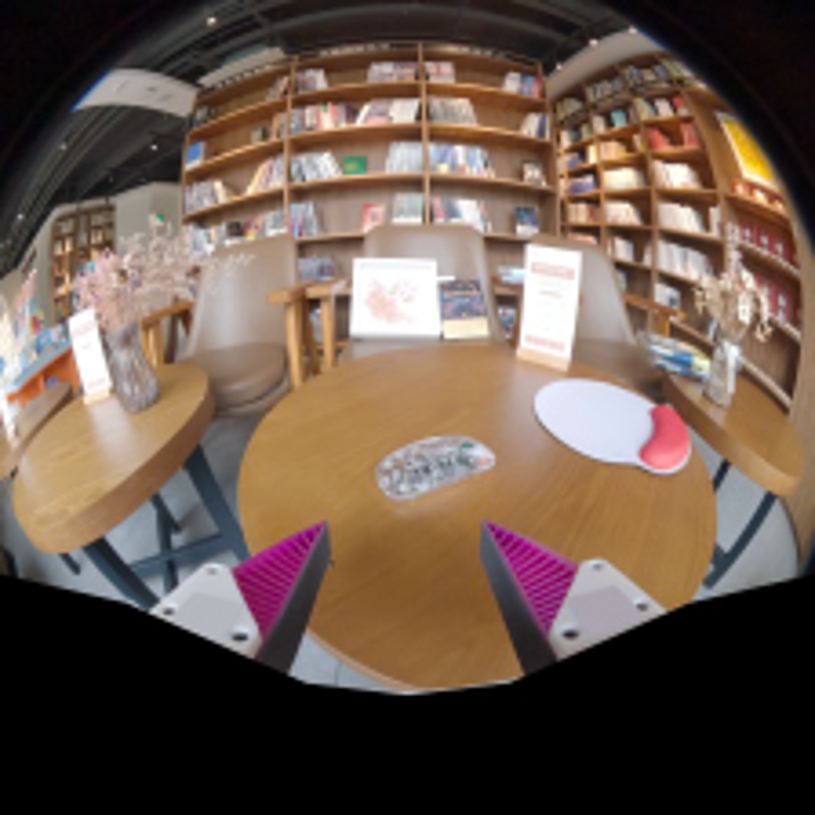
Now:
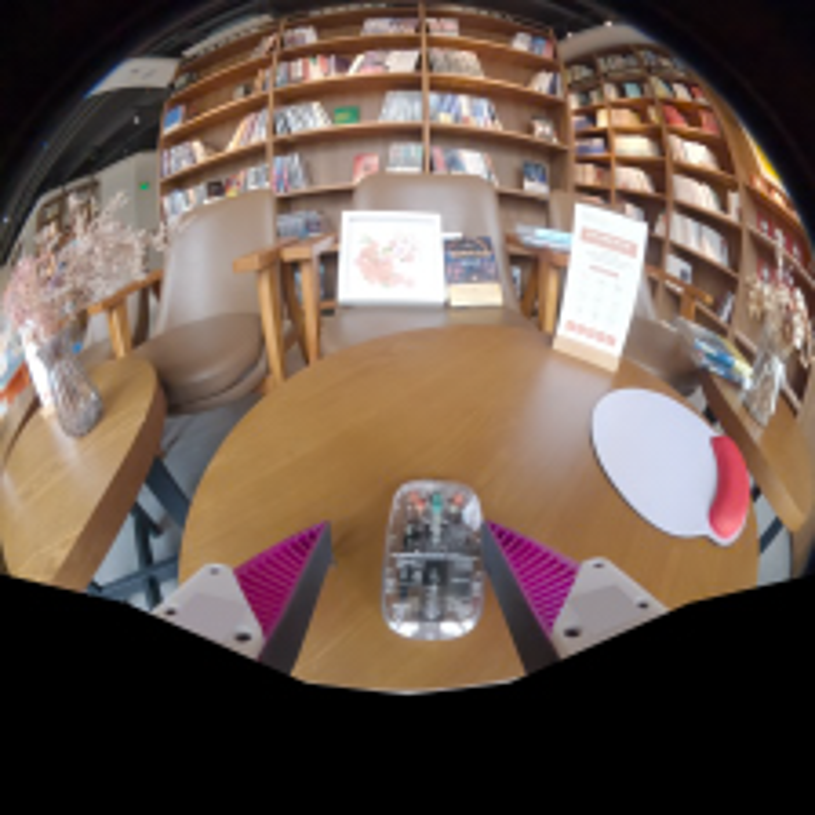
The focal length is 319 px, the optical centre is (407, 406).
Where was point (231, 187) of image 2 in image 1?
[249, 230]
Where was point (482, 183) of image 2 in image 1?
[472, 232]
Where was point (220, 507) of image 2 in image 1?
[272, 439]
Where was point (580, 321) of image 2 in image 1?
[535, 335]
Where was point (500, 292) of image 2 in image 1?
[486, 326]
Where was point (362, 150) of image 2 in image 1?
[369, 200]
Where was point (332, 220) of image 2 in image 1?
[344, 266]
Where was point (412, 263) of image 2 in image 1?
[413, 303]
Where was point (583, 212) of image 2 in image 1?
[533, 251]
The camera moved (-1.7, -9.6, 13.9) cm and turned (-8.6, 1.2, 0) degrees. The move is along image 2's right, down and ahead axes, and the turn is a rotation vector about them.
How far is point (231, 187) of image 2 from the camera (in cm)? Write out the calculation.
Match in image 1: (249, 230)
Lens distortion: too large to triangulate
Estimated depth ≈ 139.9 cm
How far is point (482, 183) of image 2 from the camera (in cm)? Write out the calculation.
Match in image 1: (472, 232)
Lens distortion: too large to triangulate
Estimated depth ≈ 82.0 cm
